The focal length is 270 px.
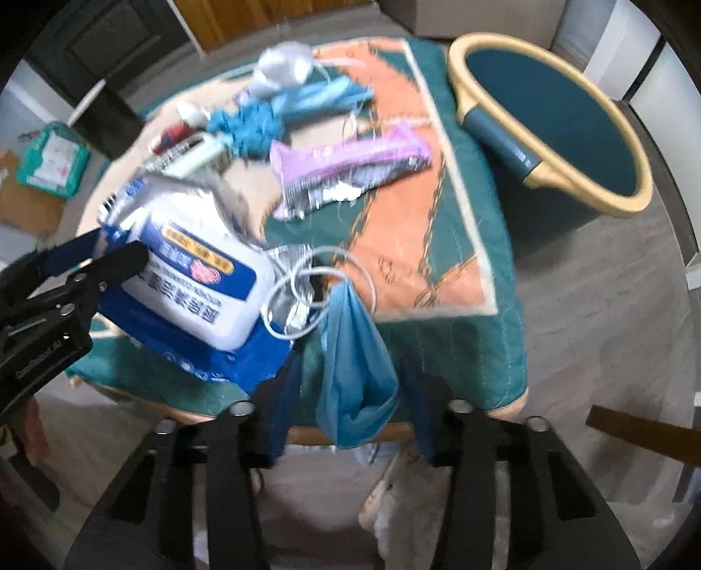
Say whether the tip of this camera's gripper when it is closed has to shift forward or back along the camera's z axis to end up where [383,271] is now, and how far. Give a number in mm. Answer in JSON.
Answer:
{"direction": "forward", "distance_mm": 34}

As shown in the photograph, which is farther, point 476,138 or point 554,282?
point 554,282

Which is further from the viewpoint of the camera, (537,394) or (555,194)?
(537,394)

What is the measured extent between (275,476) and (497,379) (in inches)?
15.94

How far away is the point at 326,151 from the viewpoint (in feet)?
0.526

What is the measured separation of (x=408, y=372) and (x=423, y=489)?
0.220 m

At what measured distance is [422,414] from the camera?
0.260 feet

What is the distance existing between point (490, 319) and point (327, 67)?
0.969 ft

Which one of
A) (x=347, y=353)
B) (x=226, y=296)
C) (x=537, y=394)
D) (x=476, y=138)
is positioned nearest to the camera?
(x=347, y=353)

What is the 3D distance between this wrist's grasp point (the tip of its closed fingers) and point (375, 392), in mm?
23

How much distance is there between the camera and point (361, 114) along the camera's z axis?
19.9 cm

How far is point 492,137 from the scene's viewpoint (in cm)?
15.5

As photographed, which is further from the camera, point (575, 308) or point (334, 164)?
point (575, 308)

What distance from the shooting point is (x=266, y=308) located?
0.478 ft

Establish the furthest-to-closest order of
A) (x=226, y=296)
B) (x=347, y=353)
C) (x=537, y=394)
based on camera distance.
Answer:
(x=537, y=394)
(x=226, y=296)
(x=347, y=353)

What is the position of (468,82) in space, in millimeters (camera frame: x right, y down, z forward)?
(95, -168, 154)

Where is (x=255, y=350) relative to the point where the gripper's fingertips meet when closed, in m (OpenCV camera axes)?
(-0.055, -0.002, 0.015)

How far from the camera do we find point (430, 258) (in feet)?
0.531

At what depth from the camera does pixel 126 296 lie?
12.2 cm

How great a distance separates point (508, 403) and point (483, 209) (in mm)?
130

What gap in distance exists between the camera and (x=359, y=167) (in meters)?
0.163

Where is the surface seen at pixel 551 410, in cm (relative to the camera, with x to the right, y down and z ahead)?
(34.0, 20.3, 32.9)

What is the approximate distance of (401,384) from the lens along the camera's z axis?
108mm

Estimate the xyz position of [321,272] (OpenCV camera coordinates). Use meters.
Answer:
(-0.017, -0.010, 0.157)

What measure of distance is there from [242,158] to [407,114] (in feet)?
0.488

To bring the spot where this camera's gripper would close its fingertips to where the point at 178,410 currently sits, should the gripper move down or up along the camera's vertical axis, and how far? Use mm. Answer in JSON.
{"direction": "down", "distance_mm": 55}

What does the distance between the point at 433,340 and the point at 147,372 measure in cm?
22.1
